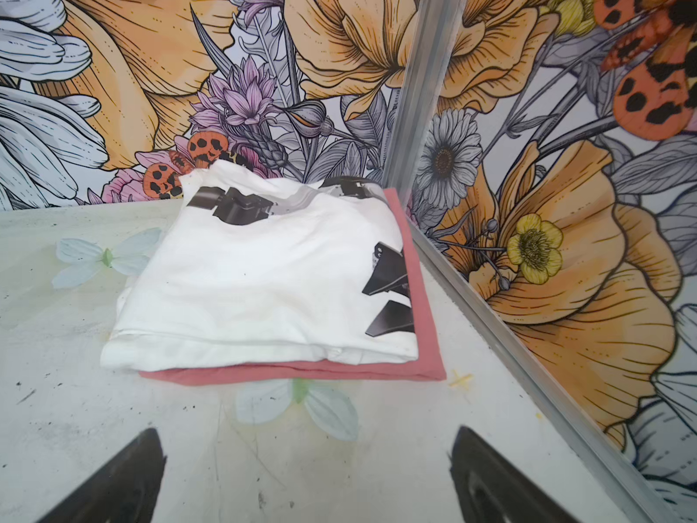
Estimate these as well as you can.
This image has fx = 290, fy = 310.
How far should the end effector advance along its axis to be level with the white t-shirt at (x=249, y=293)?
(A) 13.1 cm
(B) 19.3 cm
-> A
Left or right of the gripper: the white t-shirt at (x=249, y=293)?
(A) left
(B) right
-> A
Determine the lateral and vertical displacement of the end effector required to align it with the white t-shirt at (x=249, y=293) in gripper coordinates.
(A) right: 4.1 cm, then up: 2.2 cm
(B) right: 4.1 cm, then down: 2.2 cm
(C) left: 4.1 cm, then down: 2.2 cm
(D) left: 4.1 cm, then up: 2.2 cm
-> C
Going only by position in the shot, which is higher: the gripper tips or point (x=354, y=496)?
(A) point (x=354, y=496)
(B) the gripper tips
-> B
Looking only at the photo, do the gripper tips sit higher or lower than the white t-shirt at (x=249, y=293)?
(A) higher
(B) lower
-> B
